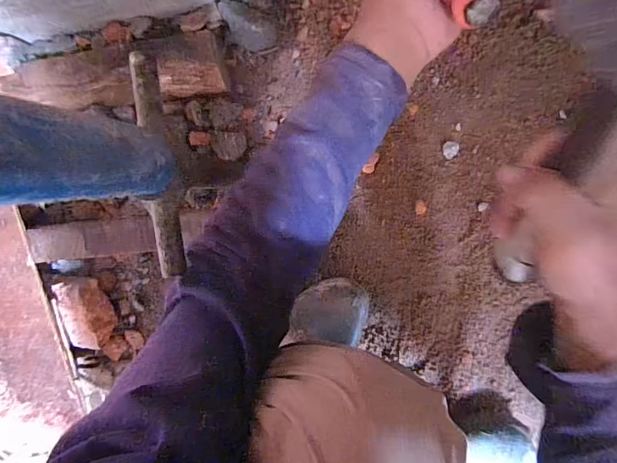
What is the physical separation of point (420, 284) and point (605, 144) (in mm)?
389

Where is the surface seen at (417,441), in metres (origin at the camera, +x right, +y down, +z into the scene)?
(0.050, 0.096, 0.180)

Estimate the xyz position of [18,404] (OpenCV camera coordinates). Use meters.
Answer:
(-0.415, 0.247, 0.553)

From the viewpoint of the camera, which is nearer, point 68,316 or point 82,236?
point 82,236

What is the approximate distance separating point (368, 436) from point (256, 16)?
19.85 inches

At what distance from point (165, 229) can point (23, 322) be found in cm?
40.4

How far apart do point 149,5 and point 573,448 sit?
62.9 centimetres

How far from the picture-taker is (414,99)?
1.768 feet

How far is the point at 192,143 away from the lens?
0.532 metres

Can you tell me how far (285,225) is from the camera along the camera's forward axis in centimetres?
29.0

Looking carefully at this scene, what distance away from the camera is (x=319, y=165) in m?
0.282

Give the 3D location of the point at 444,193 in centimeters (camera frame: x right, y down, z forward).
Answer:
(19.3, -5.3, 55.7)

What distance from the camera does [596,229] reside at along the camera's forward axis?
0.229 m

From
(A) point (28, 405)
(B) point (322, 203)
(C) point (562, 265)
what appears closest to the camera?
(C) point (562, 265)

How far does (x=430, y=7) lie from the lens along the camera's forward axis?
26.7 cm

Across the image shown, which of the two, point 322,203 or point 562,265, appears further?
point 322,203

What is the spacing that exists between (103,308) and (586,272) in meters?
0.601

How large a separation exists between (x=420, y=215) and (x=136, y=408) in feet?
1.488

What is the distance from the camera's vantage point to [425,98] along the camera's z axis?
0.539 metres

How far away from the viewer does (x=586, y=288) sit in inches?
9.61

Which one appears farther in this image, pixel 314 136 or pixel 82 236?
pixel 82 236

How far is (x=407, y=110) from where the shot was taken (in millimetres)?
544

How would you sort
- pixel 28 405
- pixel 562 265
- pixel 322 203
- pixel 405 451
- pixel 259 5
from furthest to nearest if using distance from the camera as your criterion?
pixel 28 405
pixel 259 5
pixel 322 203
pixel 562 265
pixel 405 451
